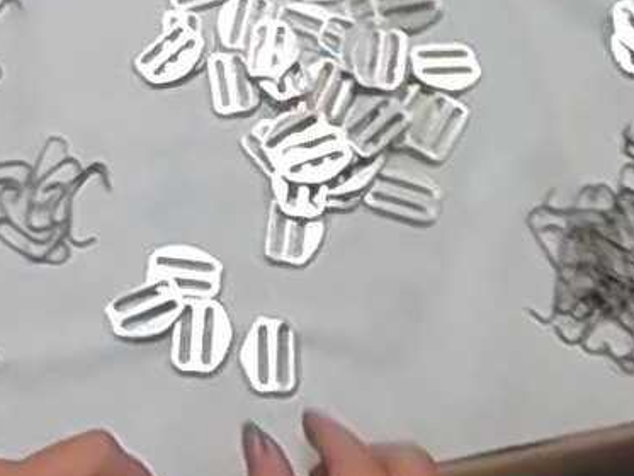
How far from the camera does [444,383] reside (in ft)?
1.693

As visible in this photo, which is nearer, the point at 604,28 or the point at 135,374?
the point at 135,374

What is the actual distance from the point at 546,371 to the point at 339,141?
0.436 ft

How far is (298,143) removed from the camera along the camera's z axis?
0.544m

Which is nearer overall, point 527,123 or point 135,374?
point 135,374

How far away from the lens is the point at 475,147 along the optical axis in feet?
1.829

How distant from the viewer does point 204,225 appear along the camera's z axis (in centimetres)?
53.3

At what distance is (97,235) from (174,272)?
3.9cm

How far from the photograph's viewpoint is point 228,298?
0.521 meters

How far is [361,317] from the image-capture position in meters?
0.526

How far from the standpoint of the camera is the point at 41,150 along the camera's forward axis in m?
0.536

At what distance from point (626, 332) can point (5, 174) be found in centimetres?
27.9

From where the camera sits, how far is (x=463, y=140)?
558mm

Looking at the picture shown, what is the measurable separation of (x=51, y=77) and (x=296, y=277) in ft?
0.487

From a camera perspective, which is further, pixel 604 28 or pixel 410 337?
pixel 604 28

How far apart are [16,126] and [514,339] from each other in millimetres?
240

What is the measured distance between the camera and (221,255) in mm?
528

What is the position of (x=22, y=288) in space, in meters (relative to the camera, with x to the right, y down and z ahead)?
(-0.130, 0.022, 0.517)

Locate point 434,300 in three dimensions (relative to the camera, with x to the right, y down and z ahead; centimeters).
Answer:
(5.0, 2.7, 53.0)

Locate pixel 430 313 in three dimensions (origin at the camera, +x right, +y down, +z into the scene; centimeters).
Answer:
(4.8, 3.2, 52.7)

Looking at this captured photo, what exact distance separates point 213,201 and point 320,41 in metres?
0.095
